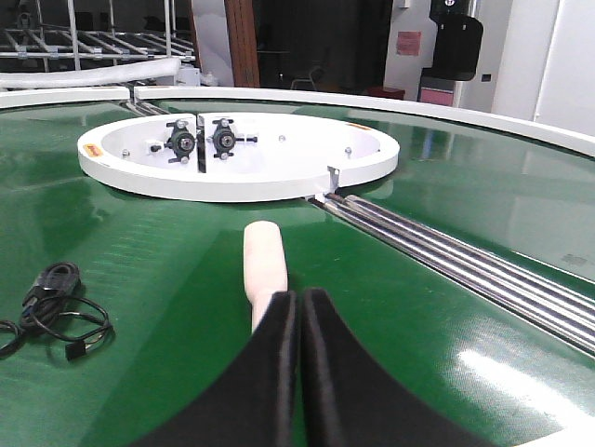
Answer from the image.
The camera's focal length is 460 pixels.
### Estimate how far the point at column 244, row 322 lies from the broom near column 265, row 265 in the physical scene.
5.9 centimeters.

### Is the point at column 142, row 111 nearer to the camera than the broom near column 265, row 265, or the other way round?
The broom near column 265, row 265.

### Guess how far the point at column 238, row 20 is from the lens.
203.8 centimeters.

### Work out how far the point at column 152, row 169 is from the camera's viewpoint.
71.0 centimeters.

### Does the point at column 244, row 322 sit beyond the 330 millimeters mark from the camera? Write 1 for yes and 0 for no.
1

